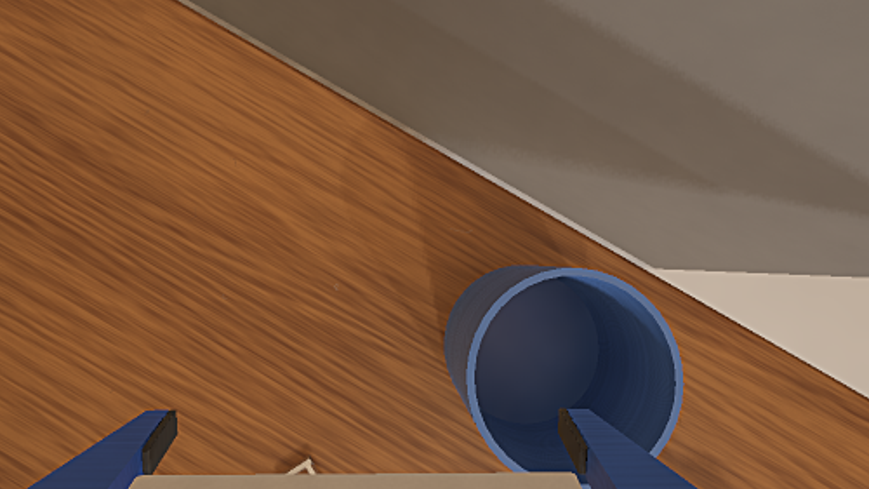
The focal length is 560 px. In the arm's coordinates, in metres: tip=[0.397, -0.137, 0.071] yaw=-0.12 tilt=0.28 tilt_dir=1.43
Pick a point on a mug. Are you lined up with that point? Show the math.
Mug: at (562, 362)
Going straight down, the gripper lands at: (376, 342)
Gap right in the picture ≈ 0.097 m
Gap up in the picture ≈ -0.009 m
Picture right, in the arm's axes = (cos(yaw), sin(yaw)) = (cos(-0.12), sin(-0.12)) = (0.993, -0.120)
Picture up, in the arm's axes = (-sin(yaw), cos(yaw)) = (0.120, 0.993)
Move = gap right × picture right + gap up × picture up = 0.097 × (0.993, -0.120) + (-0.009) × (0.120, 0.993) = (0.095, -0.021) m
New position = tip + move = (0.397, -0.137) + (0.095, -0.021) = (0.492, -0.158) m
Length of the move = √(0.095² + (-0.021)²) = 0.097 m
Lined up (within 0.02 m)? 0.097 ≥ 0.02, so no
